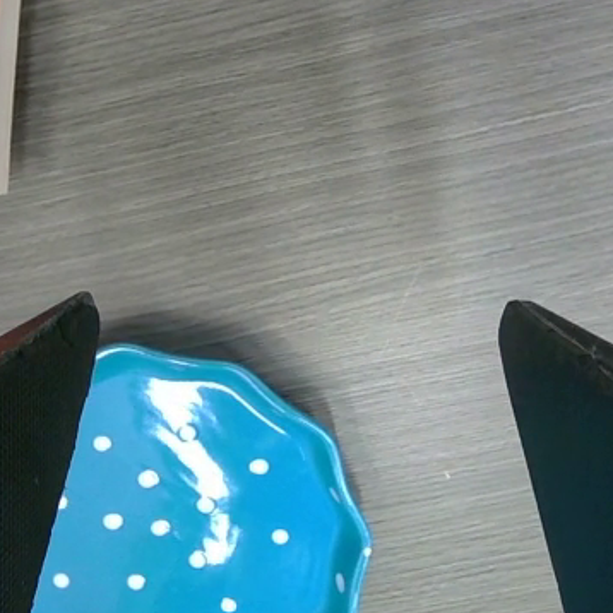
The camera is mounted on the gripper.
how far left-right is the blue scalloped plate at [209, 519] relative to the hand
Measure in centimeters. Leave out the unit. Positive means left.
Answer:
+4.9
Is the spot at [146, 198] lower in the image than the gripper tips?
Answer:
no
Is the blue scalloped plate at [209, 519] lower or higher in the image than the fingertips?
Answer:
lower
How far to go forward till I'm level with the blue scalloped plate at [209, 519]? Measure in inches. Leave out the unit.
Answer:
0.6
